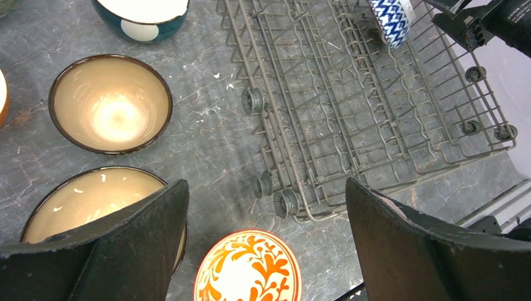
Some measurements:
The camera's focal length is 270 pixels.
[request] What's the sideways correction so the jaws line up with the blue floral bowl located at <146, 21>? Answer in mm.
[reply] 139mm left.
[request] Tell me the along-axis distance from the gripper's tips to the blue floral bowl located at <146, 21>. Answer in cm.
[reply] 24cm.
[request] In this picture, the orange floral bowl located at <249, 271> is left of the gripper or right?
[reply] Left.
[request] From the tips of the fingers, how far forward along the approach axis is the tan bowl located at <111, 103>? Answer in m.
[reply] 0.17m.
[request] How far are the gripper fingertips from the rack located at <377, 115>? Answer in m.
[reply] 0.40m.
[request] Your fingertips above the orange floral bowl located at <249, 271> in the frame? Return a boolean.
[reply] True.
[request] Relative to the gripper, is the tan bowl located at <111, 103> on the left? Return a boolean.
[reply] True
